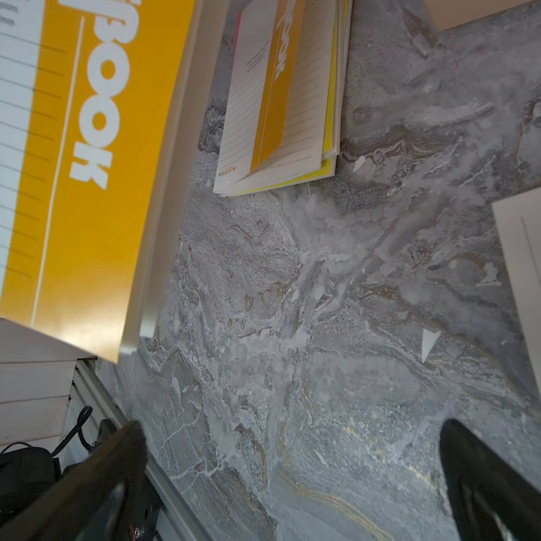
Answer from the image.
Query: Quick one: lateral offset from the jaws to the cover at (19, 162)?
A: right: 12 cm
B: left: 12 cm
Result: B
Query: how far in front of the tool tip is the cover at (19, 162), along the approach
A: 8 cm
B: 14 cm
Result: A
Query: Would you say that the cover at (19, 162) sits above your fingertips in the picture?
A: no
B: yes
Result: B
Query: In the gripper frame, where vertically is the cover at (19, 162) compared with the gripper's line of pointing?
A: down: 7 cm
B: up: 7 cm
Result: B
